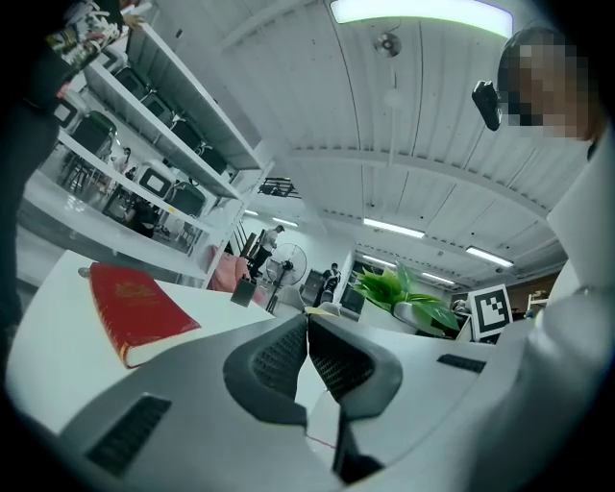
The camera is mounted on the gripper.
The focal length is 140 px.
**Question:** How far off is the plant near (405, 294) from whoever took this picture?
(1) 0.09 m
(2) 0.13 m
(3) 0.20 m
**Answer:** (3) 0.20 m

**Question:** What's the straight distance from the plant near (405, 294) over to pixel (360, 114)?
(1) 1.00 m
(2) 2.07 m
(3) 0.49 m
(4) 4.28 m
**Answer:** (2) 2.07 m

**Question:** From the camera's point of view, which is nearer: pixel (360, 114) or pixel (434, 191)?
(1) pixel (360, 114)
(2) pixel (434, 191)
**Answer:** (1) pixel (360, 114)

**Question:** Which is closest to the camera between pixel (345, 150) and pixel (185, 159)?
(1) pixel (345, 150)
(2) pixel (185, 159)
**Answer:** (2) pixel (185, 159)

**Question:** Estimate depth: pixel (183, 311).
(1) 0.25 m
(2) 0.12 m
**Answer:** (1) 0.25 m

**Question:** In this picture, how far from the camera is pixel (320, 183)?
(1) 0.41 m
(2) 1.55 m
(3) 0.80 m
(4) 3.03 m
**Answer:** (4) 3.03 m

